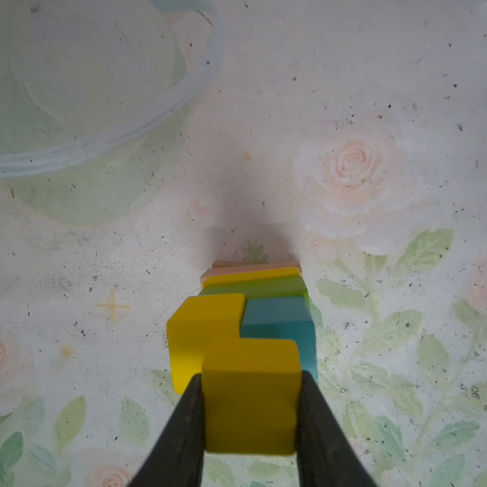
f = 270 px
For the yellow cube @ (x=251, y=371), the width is 0.028 m.
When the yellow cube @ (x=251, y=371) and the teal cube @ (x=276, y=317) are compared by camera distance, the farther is the teal cube.
